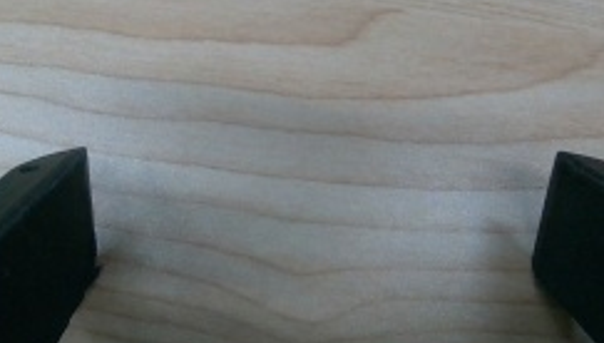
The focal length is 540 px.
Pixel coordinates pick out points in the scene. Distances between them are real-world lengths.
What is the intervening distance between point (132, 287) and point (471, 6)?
0.10 meters

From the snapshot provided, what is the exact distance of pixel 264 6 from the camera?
127 millimetres

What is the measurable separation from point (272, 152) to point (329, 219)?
0.02 meters

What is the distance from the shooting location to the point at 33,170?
0.236 feet

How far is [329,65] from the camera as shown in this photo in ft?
0.40

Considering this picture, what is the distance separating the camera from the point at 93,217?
0.303 feet

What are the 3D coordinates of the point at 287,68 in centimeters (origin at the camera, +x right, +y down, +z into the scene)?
(-0.3, -2.3, 12.0)

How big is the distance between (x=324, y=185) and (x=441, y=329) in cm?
3.4

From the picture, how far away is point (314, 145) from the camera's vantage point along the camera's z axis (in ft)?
0.37

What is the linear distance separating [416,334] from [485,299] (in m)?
0.01

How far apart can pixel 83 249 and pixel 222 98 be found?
0.04 m

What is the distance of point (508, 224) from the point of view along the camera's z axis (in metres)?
0.11

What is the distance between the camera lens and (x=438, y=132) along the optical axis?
114mm

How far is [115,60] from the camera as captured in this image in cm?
11.8

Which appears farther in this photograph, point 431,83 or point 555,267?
point 431,83

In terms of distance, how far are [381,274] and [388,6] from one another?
0.07 metres

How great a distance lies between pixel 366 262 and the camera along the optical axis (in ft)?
0.33

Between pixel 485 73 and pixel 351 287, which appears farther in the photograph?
pixel 485 73

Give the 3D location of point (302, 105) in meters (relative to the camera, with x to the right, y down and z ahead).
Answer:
(0.000, -0.014, 0.116)

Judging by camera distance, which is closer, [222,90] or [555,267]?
[555,267]

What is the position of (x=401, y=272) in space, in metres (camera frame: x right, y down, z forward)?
(0.018, 0.018, 0.101)
